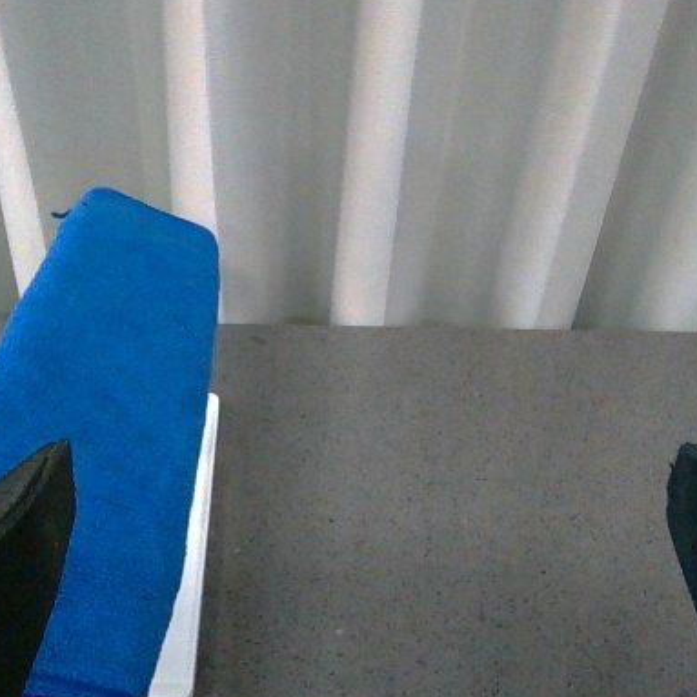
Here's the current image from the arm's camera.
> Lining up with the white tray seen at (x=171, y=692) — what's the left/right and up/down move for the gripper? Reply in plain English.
Move the gripper 73 mm to the left and 280 mm down.
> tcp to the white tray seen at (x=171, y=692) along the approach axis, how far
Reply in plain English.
Approximately 148 mm.
